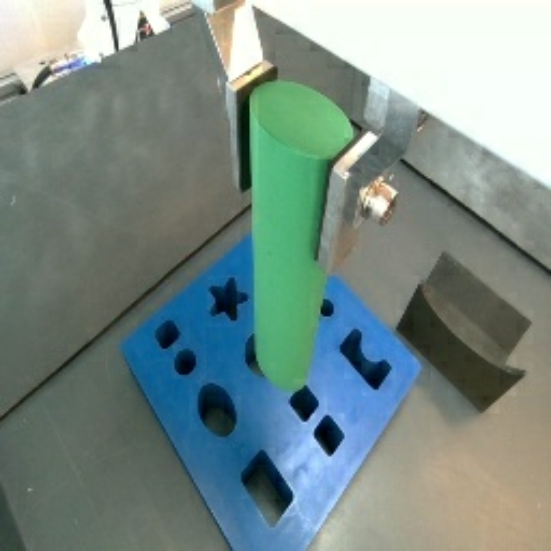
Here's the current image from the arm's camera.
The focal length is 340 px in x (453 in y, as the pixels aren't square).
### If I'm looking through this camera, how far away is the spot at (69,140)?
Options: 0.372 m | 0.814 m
0.372 m

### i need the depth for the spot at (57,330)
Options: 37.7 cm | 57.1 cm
37.7 cm

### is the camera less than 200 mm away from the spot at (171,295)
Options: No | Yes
No

